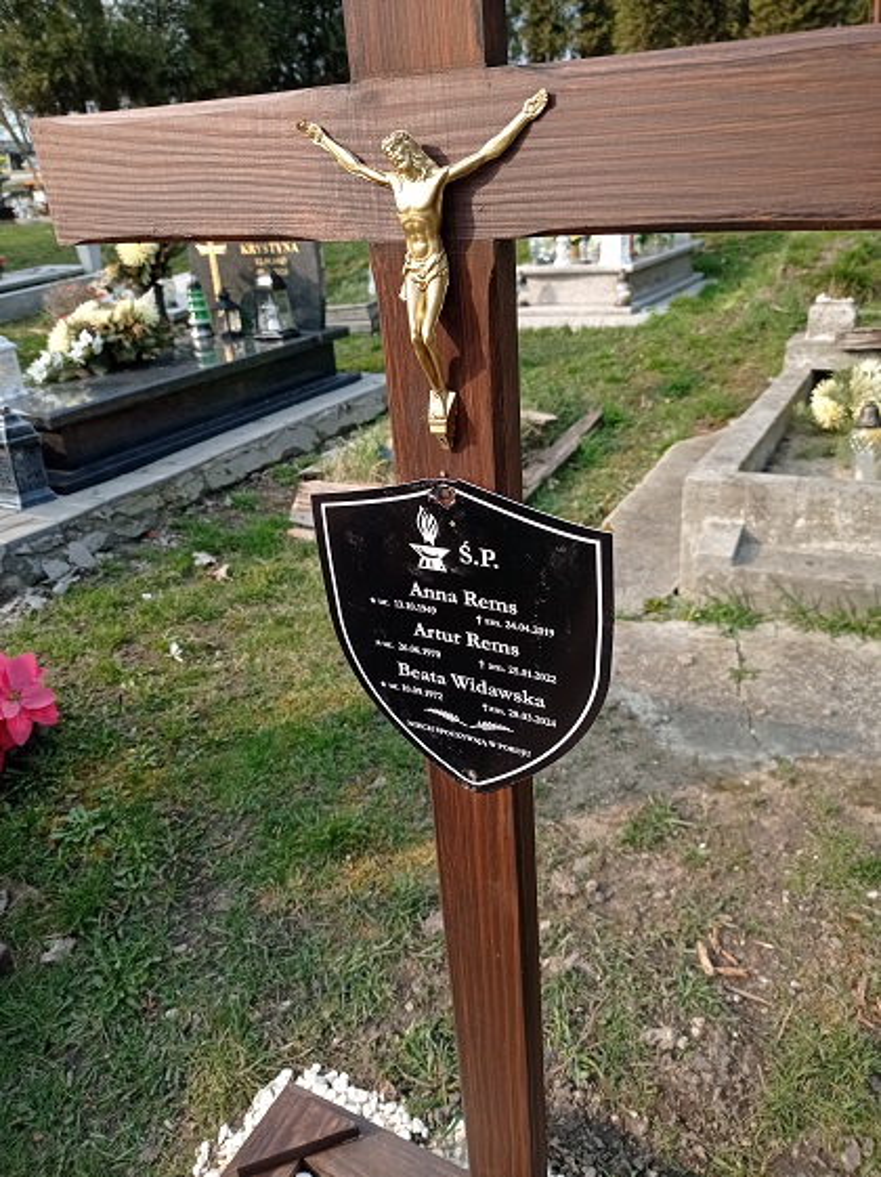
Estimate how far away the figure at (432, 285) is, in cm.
63.0
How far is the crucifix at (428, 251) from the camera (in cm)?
63.0
